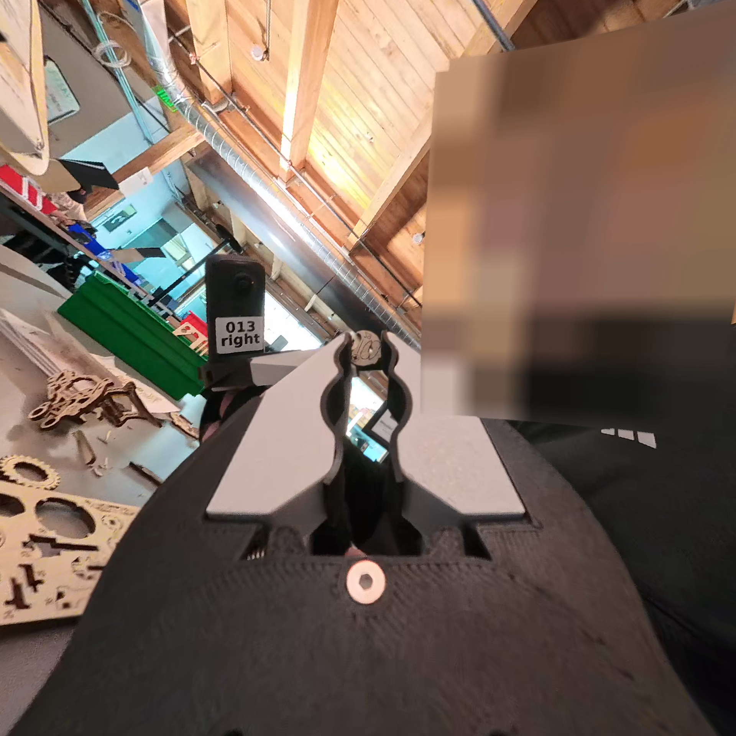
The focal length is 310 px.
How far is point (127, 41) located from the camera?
3.934m

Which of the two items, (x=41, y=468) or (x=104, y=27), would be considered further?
(x=104, y=27)

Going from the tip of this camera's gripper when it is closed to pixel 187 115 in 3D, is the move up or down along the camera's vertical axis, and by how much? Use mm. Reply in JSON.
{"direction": "up", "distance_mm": 3063}

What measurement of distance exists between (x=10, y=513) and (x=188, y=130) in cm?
545.0

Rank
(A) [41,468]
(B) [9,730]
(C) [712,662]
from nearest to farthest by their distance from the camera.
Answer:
(B) [9,730]
(C) [712,662]
(A) [41,468]

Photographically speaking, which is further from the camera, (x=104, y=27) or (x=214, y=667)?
(x=104, y=27)

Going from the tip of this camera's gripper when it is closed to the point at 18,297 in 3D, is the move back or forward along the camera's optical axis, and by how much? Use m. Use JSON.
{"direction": "forward", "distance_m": 0.342}

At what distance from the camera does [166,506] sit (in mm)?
64

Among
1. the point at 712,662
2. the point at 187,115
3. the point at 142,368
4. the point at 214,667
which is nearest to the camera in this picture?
the point at 214,667

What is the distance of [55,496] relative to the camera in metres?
0.195

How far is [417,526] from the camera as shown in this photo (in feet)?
0.247

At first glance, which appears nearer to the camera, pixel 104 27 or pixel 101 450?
pixel 101 450

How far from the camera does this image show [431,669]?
41mm

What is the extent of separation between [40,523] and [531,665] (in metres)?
0.262

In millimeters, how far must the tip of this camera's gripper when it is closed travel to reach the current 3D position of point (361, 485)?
288

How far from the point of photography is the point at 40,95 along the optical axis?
0.347 m

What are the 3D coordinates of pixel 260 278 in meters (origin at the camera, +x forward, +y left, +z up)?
(0.259, 0.090, 0.075)

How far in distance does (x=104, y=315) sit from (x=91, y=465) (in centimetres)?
47.2

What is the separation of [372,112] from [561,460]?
3.797m

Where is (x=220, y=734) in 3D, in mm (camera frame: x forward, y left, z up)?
(36, 17, -43)

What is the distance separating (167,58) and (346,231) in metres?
2.598

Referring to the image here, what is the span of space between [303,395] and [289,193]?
518.6 cm

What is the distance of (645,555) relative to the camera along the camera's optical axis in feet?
0.549

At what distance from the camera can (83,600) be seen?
155mm

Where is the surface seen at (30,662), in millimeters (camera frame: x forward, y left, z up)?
(125, 137, -120)

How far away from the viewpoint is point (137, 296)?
152.94 inches

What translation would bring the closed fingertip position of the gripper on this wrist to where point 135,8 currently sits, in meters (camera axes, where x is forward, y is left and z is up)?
(2.725, 2.162, 3.336)
